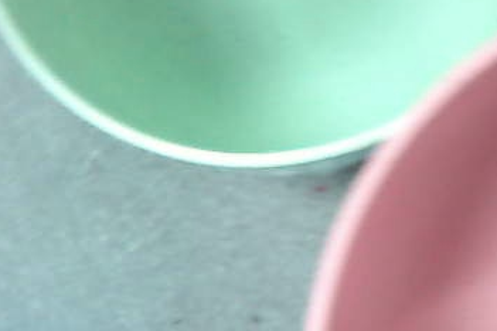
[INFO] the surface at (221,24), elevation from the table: 0.0 cm
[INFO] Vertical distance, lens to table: 20.1 cm
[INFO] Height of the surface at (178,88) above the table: 2.0 cm
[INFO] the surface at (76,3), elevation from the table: 2.7 cm
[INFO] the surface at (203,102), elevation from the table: 1.8 cm
